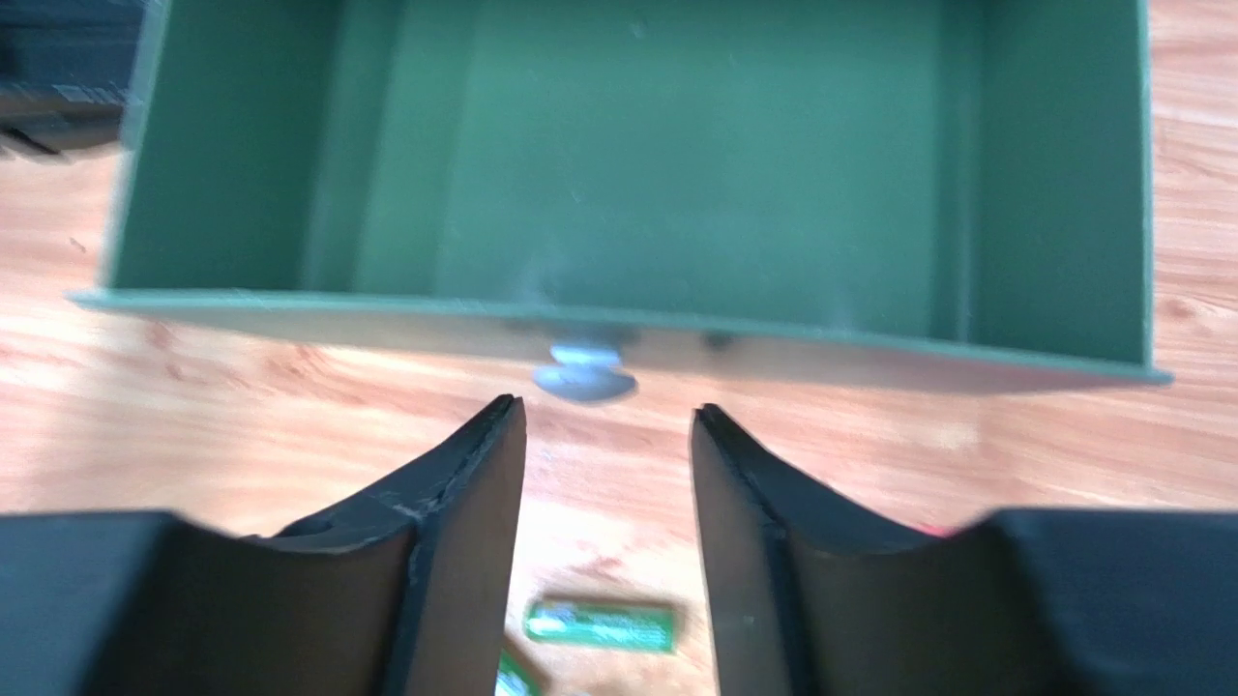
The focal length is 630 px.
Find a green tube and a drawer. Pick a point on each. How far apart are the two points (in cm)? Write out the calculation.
Green tube: at (601, 624), depth ≈ 27.5 cm
Drawer: at (640, 145), depth ≈ 17.0 cm
Difference in the image plane ≈ 17.9 cm
Depth difference = 27.5 - 17.0 = 10.5 cm
Straight-line distance = sqrt(difference in the image plane^2 + depth difference^2) = sqrt(17.9^2 + 10.5^2) = 20.8 cm
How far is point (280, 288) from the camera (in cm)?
16.7
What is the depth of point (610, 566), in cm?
29.6
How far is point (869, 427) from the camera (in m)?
0.29
